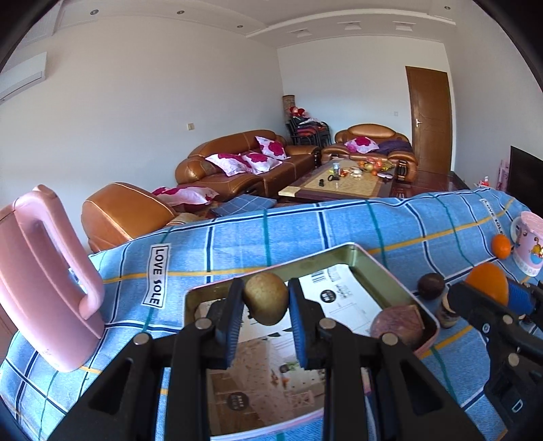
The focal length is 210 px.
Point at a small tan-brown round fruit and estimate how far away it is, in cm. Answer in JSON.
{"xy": [265, 298], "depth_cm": 10.6}
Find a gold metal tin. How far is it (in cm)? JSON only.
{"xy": [370, 261], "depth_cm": 20.3}
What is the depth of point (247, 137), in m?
2.738
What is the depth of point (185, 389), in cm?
4.5
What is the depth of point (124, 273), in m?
0.264
